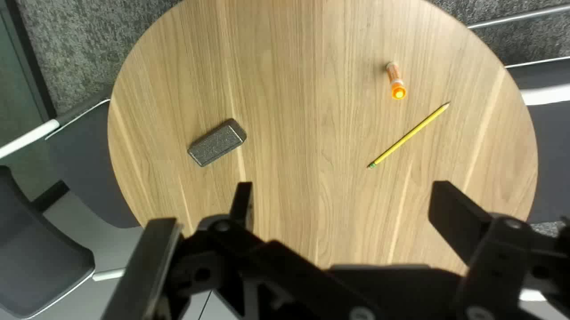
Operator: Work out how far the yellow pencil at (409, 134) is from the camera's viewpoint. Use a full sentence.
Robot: As far as I can tell, the yellow pencil at (409, 134) is 59.3 cm from the camera.
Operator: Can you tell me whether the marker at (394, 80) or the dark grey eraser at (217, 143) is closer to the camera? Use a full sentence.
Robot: Measured from the camera, the closer of the marker at (394, 80) and the dark grey eraser at (217, 143) is the marker.
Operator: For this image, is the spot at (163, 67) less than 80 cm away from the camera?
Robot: yes
